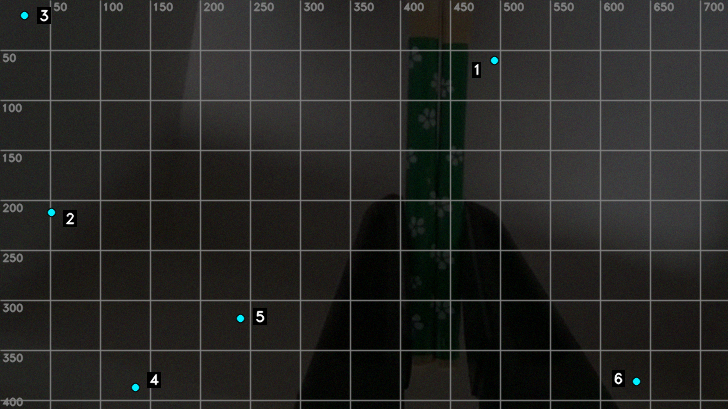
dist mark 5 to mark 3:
5.6 inches
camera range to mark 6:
10.2 inches
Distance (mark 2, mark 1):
8.4 inches
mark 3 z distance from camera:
6.1 inches
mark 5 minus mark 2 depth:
1.6 inches
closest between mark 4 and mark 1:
mark 4
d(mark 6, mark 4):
9.8 inches
